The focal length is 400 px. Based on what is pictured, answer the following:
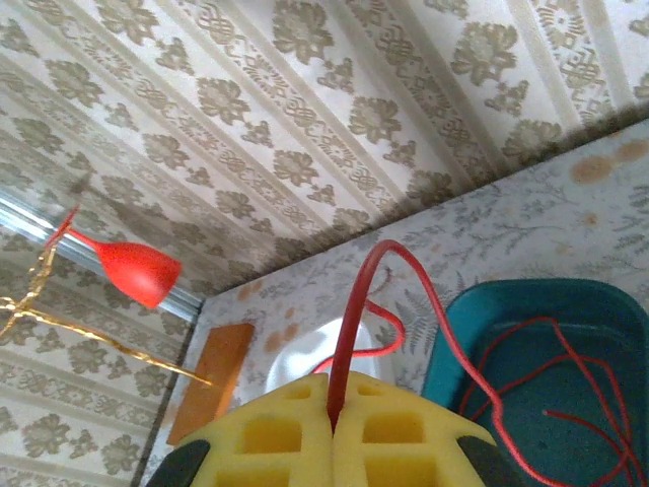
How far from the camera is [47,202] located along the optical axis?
716 mm

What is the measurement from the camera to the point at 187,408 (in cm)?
67.4

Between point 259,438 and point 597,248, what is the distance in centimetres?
41.8

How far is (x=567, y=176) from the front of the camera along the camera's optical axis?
45.0cm

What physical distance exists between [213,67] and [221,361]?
46.8cm

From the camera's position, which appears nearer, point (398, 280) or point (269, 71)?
point (269, 71)

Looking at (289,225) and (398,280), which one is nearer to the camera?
(398,280)

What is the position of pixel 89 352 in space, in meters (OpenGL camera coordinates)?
(-0.457, -0.210, -0.754)

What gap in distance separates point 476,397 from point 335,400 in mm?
355

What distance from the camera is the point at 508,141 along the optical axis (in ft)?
1.601

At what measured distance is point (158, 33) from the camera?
1.450 feet

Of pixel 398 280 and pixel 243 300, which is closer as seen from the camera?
pixel 398 280

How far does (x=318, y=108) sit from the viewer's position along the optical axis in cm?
49.0

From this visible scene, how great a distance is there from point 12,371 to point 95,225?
0.281m

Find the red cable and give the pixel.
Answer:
(356, 304)

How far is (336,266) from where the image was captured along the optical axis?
0.645m

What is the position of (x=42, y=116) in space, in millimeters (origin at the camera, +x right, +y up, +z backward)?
(-407, 181, -558)

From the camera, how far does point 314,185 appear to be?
595 mm
